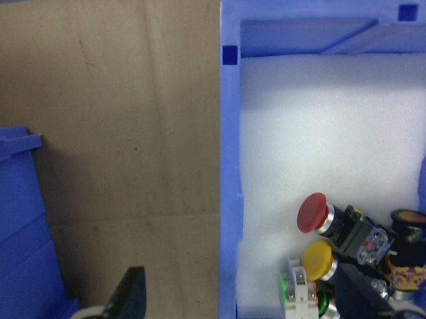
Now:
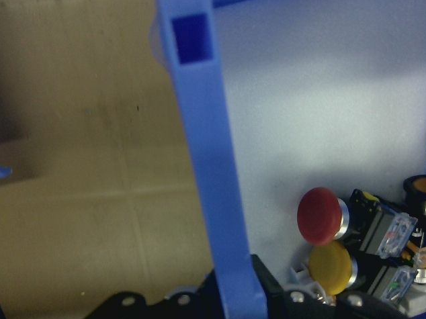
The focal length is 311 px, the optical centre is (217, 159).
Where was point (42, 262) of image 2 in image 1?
out of view
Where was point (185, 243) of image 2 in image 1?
out of view
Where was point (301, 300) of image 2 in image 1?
on the gripper
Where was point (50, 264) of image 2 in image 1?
out of view
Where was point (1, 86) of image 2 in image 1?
[85, 300]
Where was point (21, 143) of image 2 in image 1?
out of view
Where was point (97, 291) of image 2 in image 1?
out of view
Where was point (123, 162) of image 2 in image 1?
out of view
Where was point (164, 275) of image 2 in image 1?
out of view
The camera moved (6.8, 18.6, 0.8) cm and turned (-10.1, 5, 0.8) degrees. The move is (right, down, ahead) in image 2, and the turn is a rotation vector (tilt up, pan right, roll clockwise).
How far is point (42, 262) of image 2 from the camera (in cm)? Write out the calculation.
Same point in image 1: out of view, so can't triangulate
Depth by eye ≈ 45.0 cm
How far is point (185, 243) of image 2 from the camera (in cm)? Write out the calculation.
Same point in image 1: out of view, so can't triangulate
Depth by eye ≈ 44.9 cm
